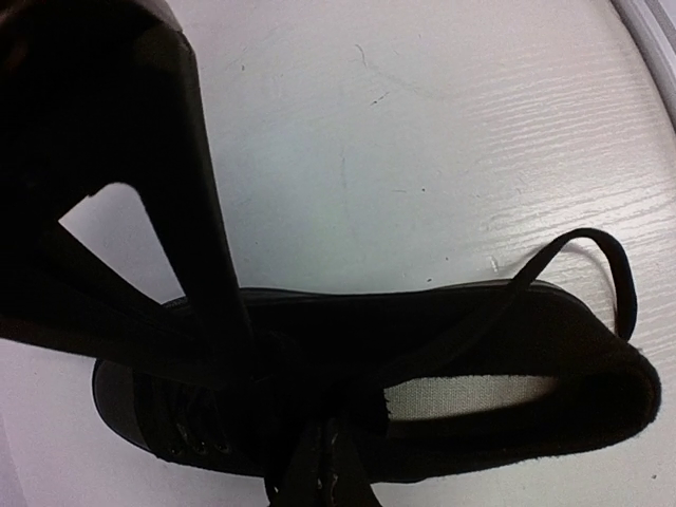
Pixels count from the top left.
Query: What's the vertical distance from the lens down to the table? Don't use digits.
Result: Sixteen centimetres
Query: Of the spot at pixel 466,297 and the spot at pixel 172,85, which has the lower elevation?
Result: The spot at pixel 466,297
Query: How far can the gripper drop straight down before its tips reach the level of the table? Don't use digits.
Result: Six centimetres
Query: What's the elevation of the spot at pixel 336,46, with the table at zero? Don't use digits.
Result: Zero centimetres
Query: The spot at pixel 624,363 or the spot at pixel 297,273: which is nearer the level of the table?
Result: The spot at pixel 297,273
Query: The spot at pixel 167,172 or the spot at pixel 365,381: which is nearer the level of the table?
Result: The spot at pixel 365,381
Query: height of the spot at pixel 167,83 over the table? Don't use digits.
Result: Thirteen centimetres
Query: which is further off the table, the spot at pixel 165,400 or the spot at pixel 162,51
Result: The spot at pixel 162,51
